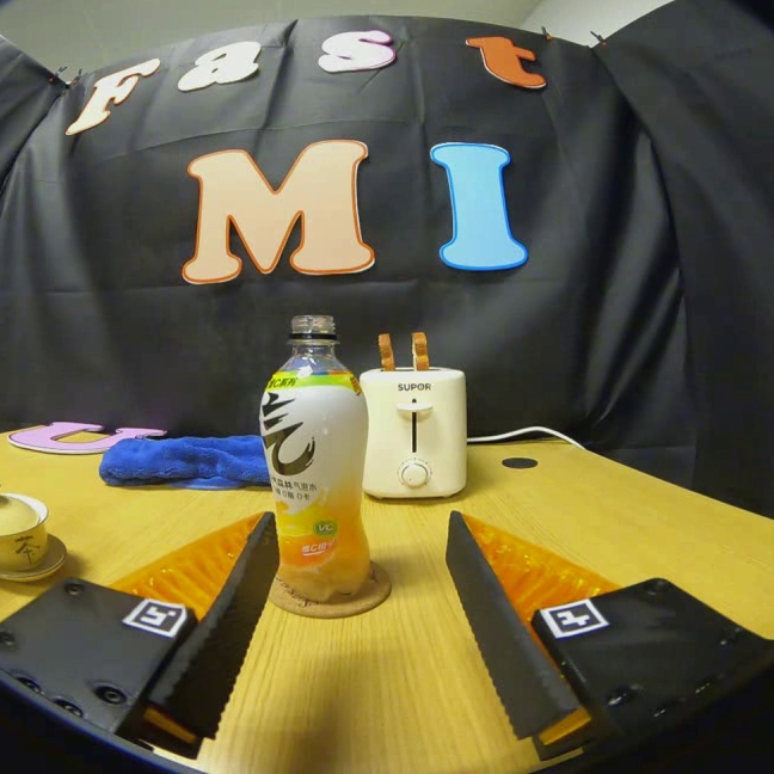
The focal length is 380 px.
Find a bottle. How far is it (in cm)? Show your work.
Pixel: (314, 419)
Edge pixels: (267, 459), (364, 457)
Apparent span = √((364 - 267)² + (459 - 457)²) = 97 px
Physical span ≈ 5.5 cm
Distance from the camera = focal length · physical span / apparent span = 380 · 5.5 / 97 = 21.5 cm
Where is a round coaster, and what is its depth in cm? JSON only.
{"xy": [373, 593], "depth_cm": 23.0}
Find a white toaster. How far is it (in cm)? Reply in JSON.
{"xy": [415, 399], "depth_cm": 44.4}
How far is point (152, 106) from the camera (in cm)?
76.8
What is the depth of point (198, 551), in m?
0.11
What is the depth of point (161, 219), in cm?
76.8
